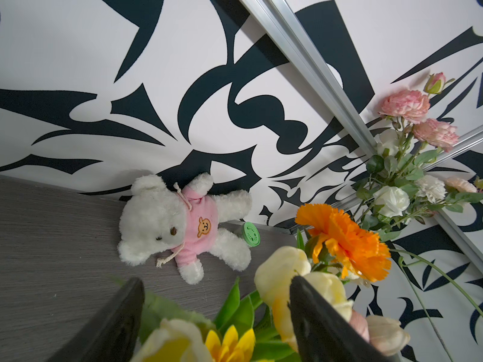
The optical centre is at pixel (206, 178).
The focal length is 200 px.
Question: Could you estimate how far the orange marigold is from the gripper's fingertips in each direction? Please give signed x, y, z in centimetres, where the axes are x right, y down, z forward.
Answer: (10.3, -0.2, 5.1)

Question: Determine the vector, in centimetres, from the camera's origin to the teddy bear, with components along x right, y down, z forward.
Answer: (-8.1, 7.5, 35.1)

